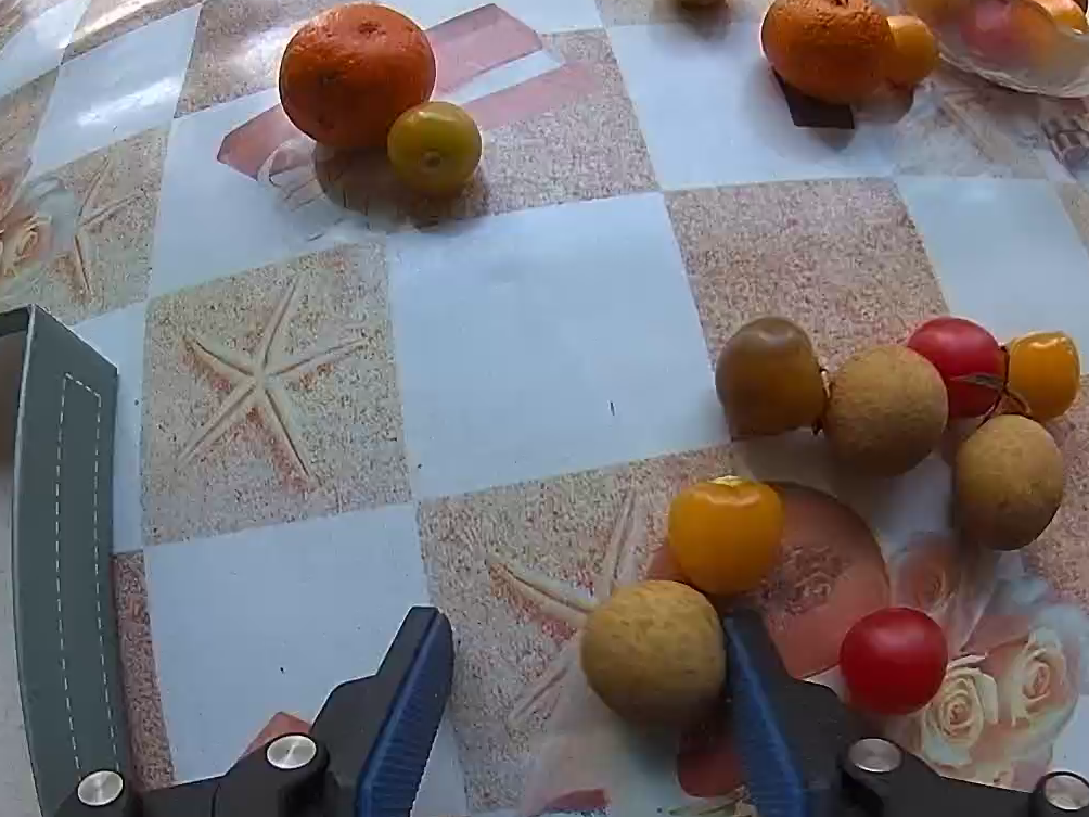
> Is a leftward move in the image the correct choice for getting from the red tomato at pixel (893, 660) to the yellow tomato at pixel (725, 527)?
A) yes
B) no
A) yes
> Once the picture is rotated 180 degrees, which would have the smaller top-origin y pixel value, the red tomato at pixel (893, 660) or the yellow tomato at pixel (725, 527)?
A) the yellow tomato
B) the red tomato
B) the red tomato
